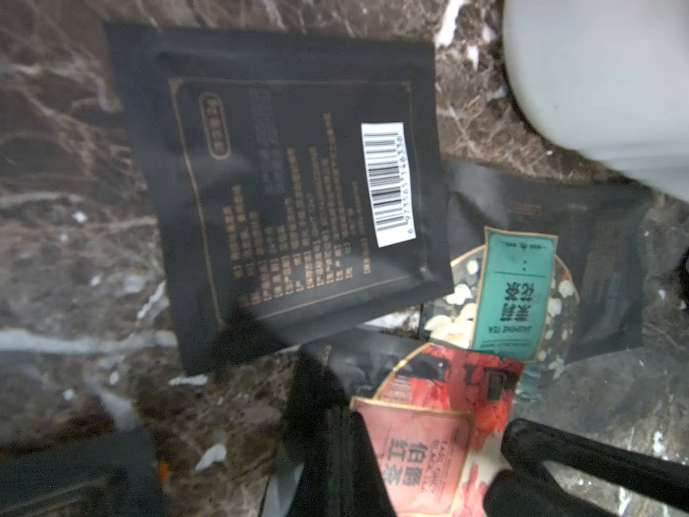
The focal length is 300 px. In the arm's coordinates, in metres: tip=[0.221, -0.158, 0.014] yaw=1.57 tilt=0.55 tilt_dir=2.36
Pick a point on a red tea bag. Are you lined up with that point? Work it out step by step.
Red tea bag: at (429, 440)
Where the gripper would land: (344, 422)
Gap right in the picture ≈ 0.028 m
Gap up in the picture ≈ -0.008 m
Picture right, in the arm's axes = (cos(yaw), sin(yaw)) = (cos(1.57), sin(1.57)) = (0.001, 1.000)
Picture up, in the arm's axes = (-sin(yaw), cos(yaw)) = (-1.000, 0.001)
Move = gap right × picture right + gap up × picture up = 0.028 × (0.001, 1.000) + (-0.008) × (-1.000, 0.001) = (0.008, 0.028) m
Target = tip + move = (0.221, -0.158) + (0.008, 0.028) = (0.229, -0.130) m
Length of the move = √(0.008² + 0.028²) = 0.029 m
Lined up (within 0.02 m)? 0.029 ≥ 0.02, so no
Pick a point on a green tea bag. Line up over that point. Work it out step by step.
Green tea bag: at (512, 292)
Where the gripper would land: (344, 422)
Gap right in the picture ≈ 0.068 m
Gap up in the picture ≈ 0.036 m
Picture right, in the arm's axes = (cos(yaw), sin(yaw)) = (cos(1.57), sin(1.57)) = (0.001, 1.000)
Picture up, in the arm's axes = (-sin(yaw), cos(yaw)) = (-1.000, 0.001)
Move = gap right × picture right + gap up × picture up = 0.068 × (0.001, 1.000) + 0.036 × (-1.000, 0.001) = (-0.036, 0.068) m
Target = tip + move = (0.221, -0.158) + (-0.036, 0.068) = (0.185, -0.090) m
Length of the move = √((-0.036)² + 0.068²) = 0.077 m
Lined up already (within 0.02 m)? 0.077 ≥ 0.02, so no
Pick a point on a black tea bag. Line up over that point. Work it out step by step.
Black tea bag: at (287, 184)
Where the gripper would land: (344, 422)
Gap right in the picture ≈ -0.018 m
Gap up in the picture ≈ 0.070 m
Picture right, in the arm's axes = (cos(yaw), sin(yaw)) = (cos(1.57), sin(1.57)) = (0.001, 1.000)
Picture up, in the arm's axes = (-sin(yaw), cos(yaw)) = (-1.000, 0.001)
Move = gap right × picture right + gap up × picture up = -0.018 × (0.001, 1.000) + 0.070 × (-1.000, 0.001) = (-0.070, -0.018) m
Target = tip + move = (0.221, -0.158) + (-0.070, -0.018) = (0.151, -0.176) m
Length of the move = √((-0.070)² + (-0.018)²) = 0.072 m
Lined up already (within 0.02 m)? 0.072 ≥ 0.02, so no
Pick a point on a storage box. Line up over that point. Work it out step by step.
Storage box: at (640, 92)
Where the gripper would land: (344, 422)
Gap right in the picture ≈ 0.069 m
Gap up in the picture ≈ 0.092 m
Picture right, in the arm's axes = (cos(yaw), sin(yaw)) = (cos(1.57), sin(1.57)) = (0.001, 1.000)
Picture up, in the arm's axes = (-sin(yaw), cos(yaw)) = (-1.000, 0.001)
Move = gap right × picture right + gap up × picture up = 0.069 × (0.001, 1.000) + 0.092 × (-1.000, 0.001) = (-0.092, 0.069) m
Target = tip + move = (0.221, -0.158) + (-0.092, 0.069) = (0.129, -0.089) m
Length of the move = √((-0.092)² + 0.069²) = 0.115 m
Lined up already (within 0.02 m)? 0.115 ≥ 0.02, so no
